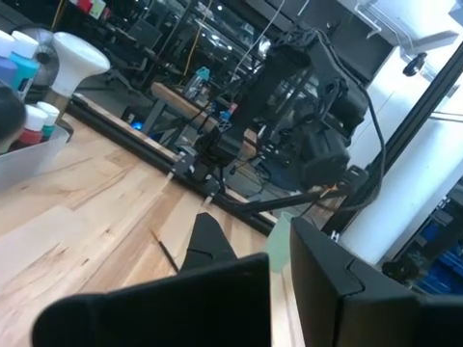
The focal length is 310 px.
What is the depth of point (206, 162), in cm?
75.3
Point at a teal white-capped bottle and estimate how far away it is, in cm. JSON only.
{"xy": [26, 44], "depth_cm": 39.3}
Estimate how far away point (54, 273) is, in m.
0.327
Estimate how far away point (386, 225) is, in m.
4.097
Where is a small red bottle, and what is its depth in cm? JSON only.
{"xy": [30, 138], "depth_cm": 39.6}
